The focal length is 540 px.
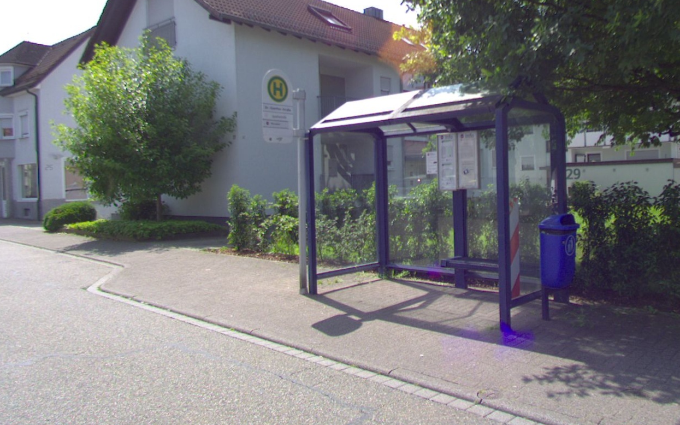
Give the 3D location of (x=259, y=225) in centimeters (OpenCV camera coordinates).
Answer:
(-182, 27, 1282)

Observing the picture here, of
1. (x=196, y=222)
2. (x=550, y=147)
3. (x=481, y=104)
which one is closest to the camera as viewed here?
(x=481, y=104)

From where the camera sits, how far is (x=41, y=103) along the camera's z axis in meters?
28.9

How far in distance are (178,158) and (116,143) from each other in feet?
5.48

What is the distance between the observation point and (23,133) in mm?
30487

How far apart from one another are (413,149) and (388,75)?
11.2ft

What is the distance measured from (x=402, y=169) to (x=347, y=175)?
134 inches

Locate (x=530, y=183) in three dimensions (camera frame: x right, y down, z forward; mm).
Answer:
(2543, -375, 7058)

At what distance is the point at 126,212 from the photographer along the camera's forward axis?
1948 centimetres

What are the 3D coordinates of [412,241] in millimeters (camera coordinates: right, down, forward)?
(1145, 438, 8540)

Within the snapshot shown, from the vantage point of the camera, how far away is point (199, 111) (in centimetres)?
1619

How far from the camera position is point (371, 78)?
21571 mm

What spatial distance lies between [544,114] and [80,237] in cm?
1658

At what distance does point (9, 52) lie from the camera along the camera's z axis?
31.9 metres

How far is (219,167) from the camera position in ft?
58.6

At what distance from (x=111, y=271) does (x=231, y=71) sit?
8.31m

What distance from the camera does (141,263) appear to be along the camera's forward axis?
37.7 feet

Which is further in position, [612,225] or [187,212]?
[187,212]

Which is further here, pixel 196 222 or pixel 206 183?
pixel 206 183

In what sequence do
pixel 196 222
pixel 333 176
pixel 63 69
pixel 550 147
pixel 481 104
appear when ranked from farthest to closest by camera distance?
pixel 63 69, pixel 333 176, pixel 196 222, pixel 550 147, pixel 481 104

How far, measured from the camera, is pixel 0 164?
32.0 meters

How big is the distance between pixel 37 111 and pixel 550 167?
29.2 metres

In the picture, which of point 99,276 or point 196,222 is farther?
point 196,222
